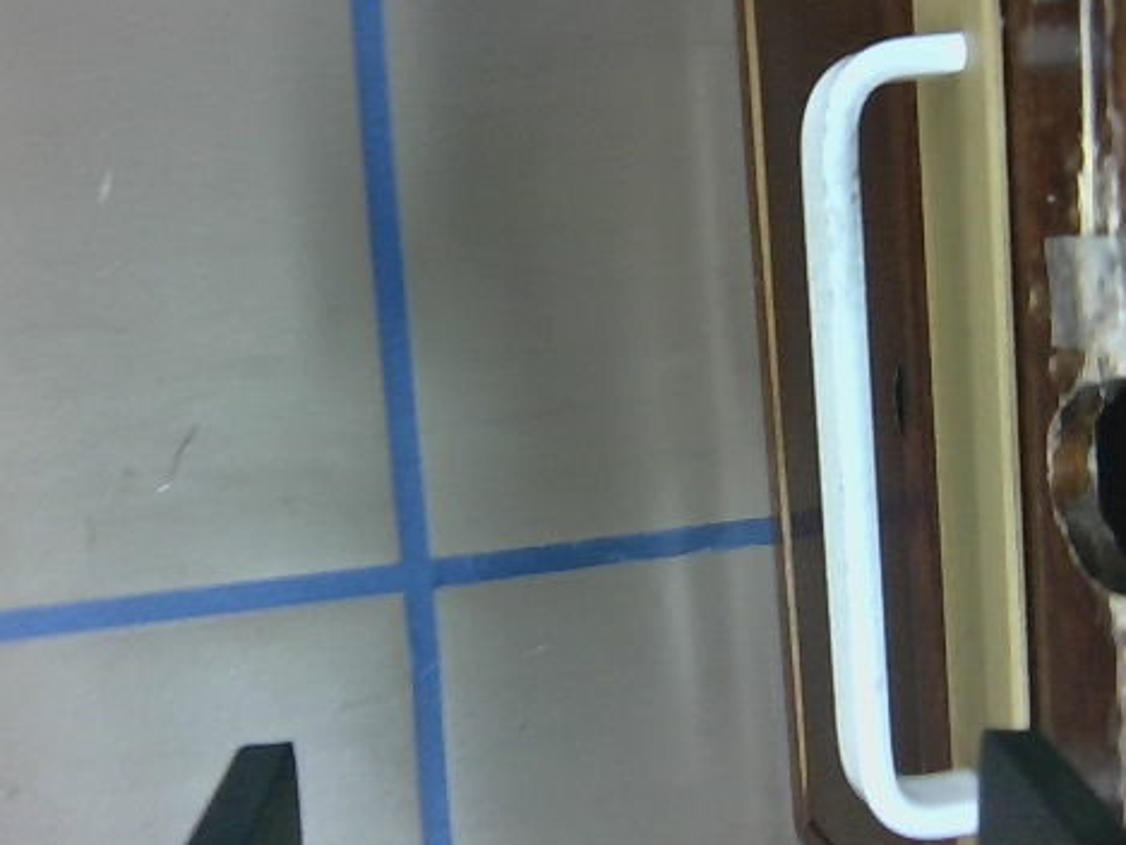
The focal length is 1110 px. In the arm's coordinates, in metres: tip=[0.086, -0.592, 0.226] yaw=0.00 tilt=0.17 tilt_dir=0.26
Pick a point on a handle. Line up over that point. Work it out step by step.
Handle: pixel (913, 802)
Going straight down, the gripper lands at: (479, 491)
Gap right in the picture: about 0.075 m
Gap up in the picture: about -0.042 m
Picture right, in the arm's axes = (cos(yaw), sin(yaw)) = (cos(0.00), sin(0.00)) = (1.000, 0.000)
Picture up, in the arm's axes = (-sin(yaw), cos(yaw)) = (0.000, 1.000)
Move = gap right * picture right + gap up * picture up = 0.075 * (1.000, 0.000) + (-0.042) * (0.000, 1.000) = (0.075, -0.042) m
New position = tip + move = (0.086, -0.592) + (0.075, -0.042) = (0.161, -0.634) m
Length of the move = sqrt(0.075^2 + (-0.042)^2) = 0.086 m
Lined up before the move (within 0.02 m)? 0.086 >= 0.02, so no
